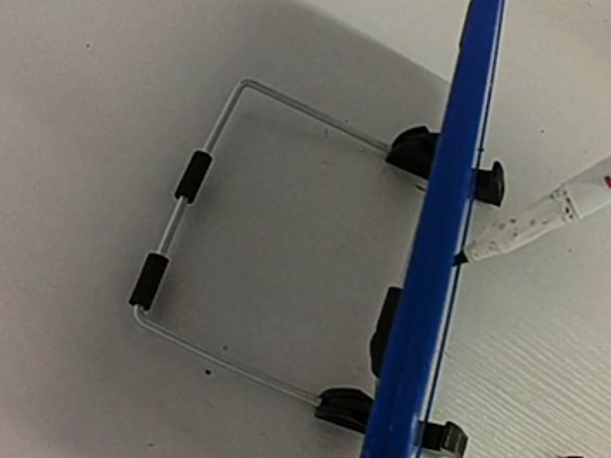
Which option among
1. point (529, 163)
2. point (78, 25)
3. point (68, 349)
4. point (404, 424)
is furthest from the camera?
point (529, 163)

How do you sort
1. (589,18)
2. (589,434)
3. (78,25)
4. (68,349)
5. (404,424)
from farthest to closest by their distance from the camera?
(589,18) > (78,25) > (589,434) > (68,349) > (404,424)

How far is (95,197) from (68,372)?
93 mm

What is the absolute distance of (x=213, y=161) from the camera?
324 millimetres

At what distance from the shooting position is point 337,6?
15.82 inches

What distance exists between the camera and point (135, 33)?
35.4cm

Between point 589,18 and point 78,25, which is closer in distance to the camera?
point 78,25

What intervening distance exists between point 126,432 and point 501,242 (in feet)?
0.640

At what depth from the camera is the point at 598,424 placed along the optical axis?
0.299 meters

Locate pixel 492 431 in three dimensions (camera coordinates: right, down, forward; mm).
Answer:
(97, 107, 287)

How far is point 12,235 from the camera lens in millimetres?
281

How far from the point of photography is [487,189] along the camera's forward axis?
1.133 ft

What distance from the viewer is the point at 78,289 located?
0.277m

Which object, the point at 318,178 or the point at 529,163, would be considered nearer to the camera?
the point at 318,178

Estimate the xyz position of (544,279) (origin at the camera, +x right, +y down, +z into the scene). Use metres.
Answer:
(0.144, 0.031, 0.335)

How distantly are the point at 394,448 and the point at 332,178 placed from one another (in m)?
0.270

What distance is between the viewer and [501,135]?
1.245ft

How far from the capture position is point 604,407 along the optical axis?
0.305 metres

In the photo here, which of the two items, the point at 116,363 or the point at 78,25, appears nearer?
the point at 116,363

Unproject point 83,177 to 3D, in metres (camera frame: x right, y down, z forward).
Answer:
(-0.121, -0.027, 0.304)

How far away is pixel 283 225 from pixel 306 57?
123 mm

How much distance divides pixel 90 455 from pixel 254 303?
11.0 centimetres
